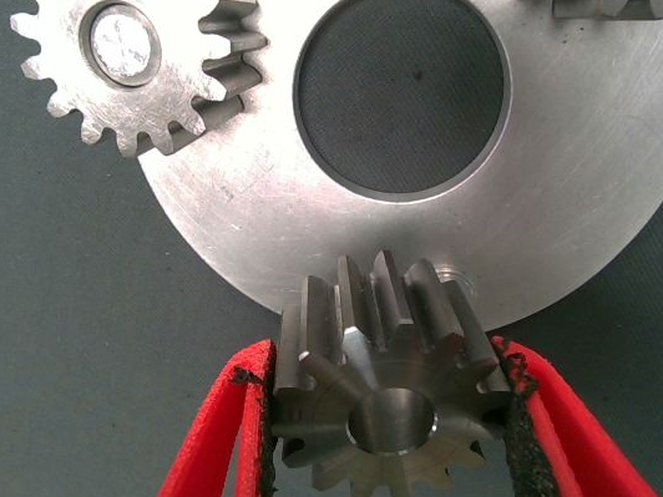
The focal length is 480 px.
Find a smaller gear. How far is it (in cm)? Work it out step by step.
Location: (391, 389)
Edge pixels: (391, 254), (391, 492)
Size in the image = 492 - 254 = 238 px
Actual size ~ 4.4 cm
Depth = focal length * actual size / size in the image = 480 * 4.4 / 238 = 8.9 cm
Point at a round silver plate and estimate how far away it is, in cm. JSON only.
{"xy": [586, 153], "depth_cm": 12.0}
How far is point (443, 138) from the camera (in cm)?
12.6
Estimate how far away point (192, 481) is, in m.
0.07
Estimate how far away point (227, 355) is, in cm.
16.0
